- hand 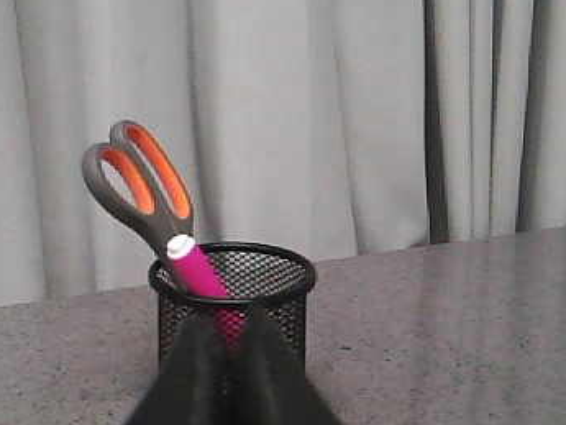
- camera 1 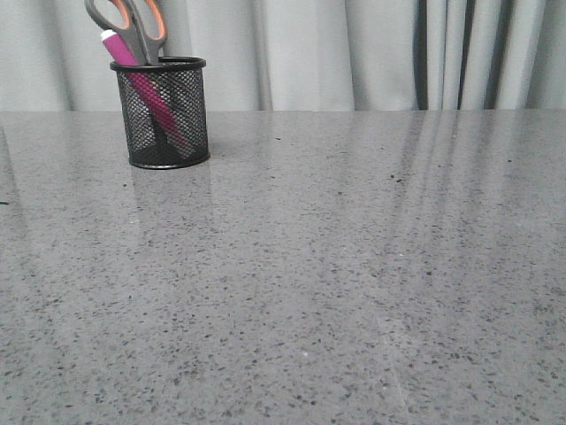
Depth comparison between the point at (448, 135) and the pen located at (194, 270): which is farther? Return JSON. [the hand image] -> {"estimate": "point at (448, 135)"}
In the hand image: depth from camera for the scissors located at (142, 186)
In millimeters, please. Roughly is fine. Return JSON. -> {"estimate_mm": 432}
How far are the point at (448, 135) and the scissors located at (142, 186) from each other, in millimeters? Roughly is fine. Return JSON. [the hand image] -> {"estimate_mm": 421}
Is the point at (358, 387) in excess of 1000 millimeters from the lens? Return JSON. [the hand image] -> {"estimate": false}
